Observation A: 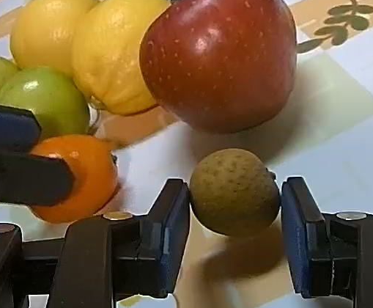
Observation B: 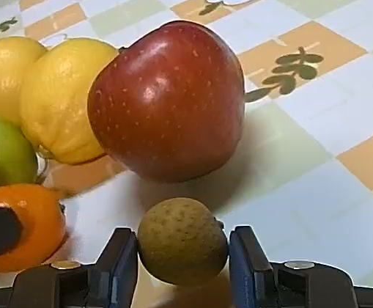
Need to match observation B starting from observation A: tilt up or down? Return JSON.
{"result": "up"}
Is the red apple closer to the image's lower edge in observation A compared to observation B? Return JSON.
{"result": "no"}
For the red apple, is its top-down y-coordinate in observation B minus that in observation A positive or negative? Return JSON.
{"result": "positive"}
